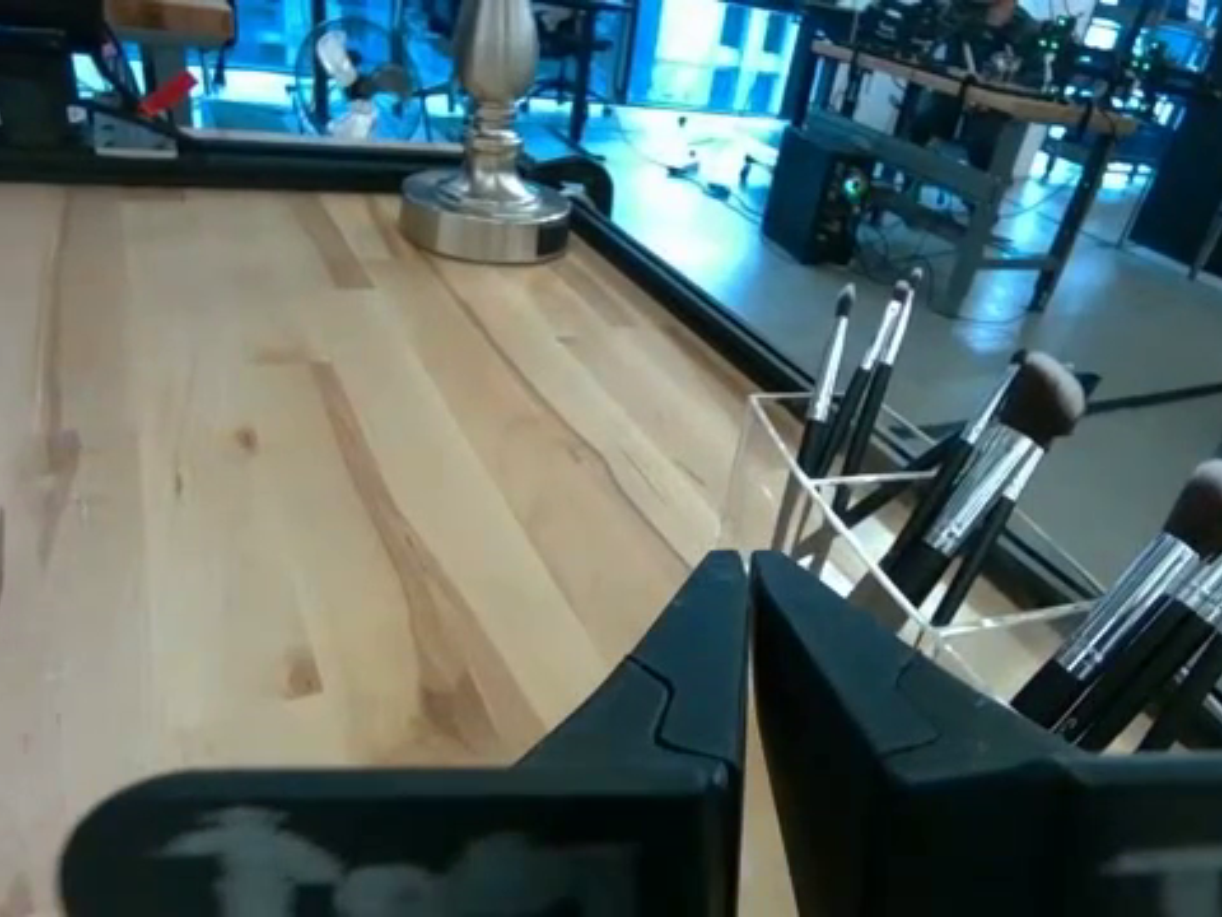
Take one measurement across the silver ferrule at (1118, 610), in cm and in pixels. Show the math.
Physical size ≈ 4.6 cm
Edge pixels: (1064, 667), (1184, 542)
Size in the image = sqrt((1184 - 1064)^2 + (667 - 542)^2) = 173 px
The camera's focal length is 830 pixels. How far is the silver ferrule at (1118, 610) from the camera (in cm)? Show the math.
Depth = focal length * physical size / size in the image = 830 * 4.6 / 173 = 22.1 cm
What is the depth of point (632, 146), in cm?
484.5
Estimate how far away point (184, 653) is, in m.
0.256
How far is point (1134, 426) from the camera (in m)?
2.700
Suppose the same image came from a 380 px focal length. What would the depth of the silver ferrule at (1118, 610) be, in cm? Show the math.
Depth = focal length * physical size / size in the image = 380 * 4.6 / 173 = 10.1 cm
